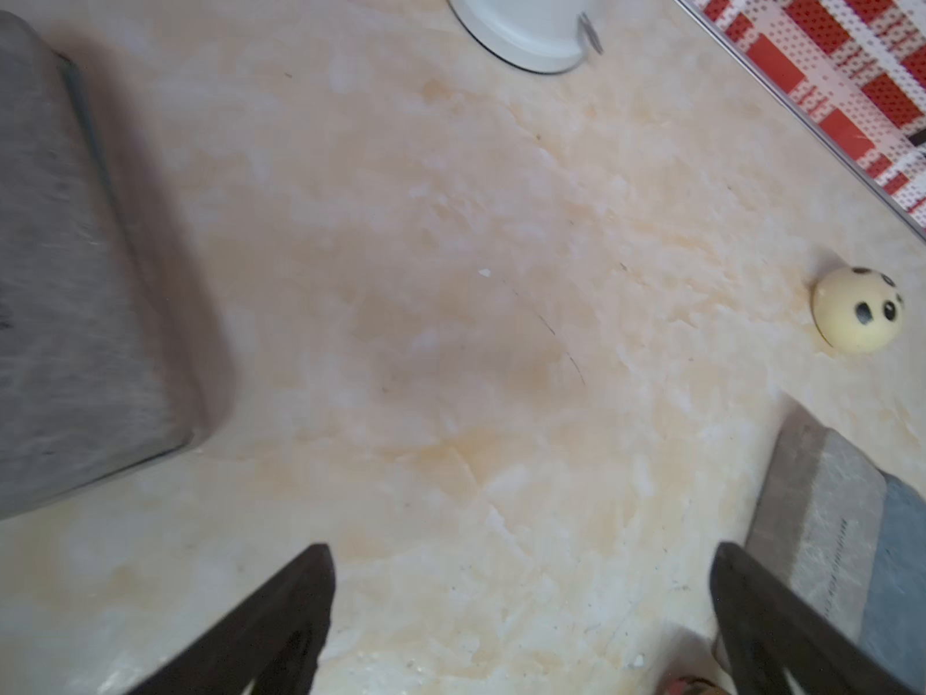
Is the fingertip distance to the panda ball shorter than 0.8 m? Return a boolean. true
